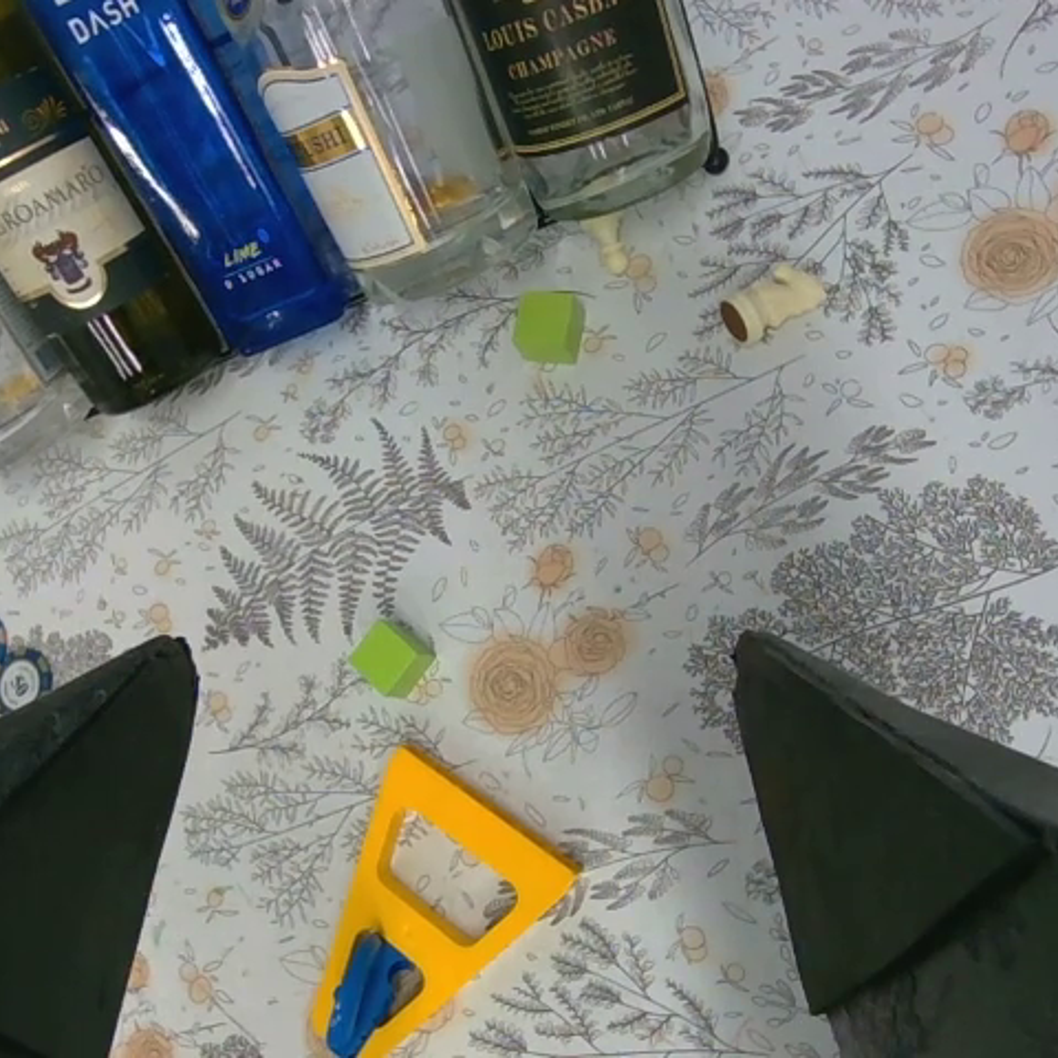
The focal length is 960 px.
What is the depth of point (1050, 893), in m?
0.068
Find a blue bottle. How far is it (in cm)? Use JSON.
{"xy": [131, 49], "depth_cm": 38.5}
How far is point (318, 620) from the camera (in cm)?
46.7
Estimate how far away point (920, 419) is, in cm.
39.5
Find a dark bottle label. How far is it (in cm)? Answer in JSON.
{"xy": [585, 76], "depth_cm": 37.7}
